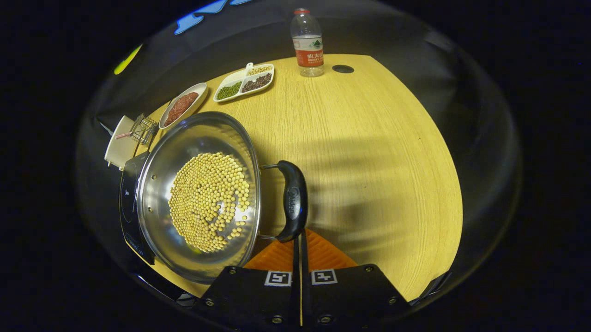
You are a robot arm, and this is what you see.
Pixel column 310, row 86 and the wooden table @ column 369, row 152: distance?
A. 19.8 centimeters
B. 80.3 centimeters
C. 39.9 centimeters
A. 19.8 centimeters
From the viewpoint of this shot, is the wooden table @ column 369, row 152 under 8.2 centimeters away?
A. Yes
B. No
B. No
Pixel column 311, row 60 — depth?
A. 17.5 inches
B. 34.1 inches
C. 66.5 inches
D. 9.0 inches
D. 9.0 inches
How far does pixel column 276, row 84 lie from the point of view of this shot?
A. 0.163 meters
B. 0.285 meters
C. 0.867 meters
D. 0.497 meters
B. 0.285 meters
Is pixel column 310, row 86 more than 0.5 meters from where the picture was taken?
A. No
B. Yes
A. No
